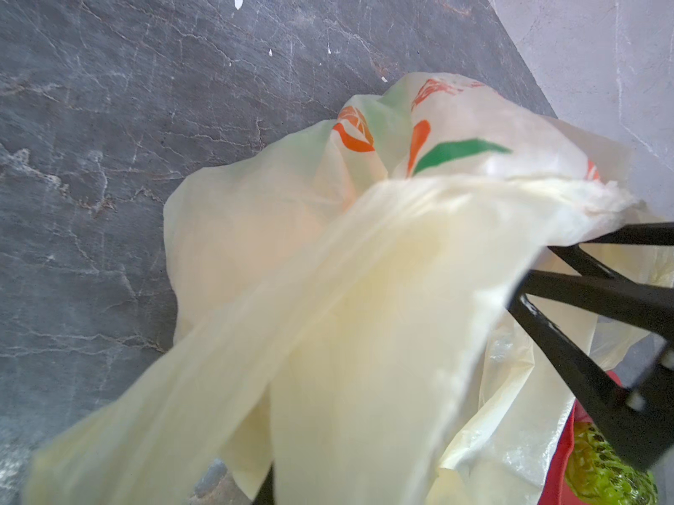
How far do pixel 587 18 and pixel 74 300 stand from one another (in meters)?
0.650

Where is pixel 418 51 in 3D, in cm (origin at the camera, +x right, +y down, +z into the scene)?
(8.0, -18.7, 28.3)

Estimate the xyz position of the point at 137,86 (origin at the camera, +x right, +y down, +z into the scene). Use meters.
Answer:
(-0.102, -0.080, 0.134)

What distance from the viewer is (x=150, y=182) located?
0.437ft

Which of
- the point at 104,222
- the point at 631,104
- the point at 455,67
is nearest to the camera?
the point at 104,222

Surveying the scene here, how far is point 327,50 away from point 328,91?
0.105ft

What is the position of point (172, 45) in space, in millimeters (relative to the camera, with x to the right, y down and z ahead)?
(-91, -107, 146)

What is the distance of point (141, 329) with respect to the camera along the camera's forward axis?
0.126 meters

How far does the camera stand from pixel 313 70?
0.661ft

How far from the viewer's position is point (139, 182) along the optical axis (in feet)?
0.428

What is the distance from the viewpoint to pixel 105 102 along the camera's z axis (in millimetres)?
125

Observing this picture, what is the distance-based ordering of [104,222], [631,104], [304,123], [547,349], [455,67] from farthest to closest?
[631,104]
[455,67]
[304,123]
[104,222]
[547,349]

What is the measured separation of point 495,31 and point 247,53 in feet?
1.297

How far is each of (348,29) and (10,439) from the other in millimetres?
299

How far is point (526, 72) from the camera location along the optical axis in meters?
0.450

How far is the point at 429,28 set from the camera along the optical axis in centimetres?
30.0

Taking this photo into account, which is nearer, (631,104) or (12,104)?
(12,104)

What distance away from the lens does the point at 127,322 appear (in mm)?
123

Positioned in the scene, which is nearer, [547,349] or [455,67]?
[547,349]

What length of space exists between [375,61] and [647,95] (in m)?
0.523

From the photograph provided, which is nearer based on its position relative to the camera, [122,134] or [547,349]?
[547,349]

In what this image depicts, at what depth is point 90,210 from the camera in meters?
0.118

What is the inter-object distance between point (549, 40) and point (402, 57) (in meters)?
0.350
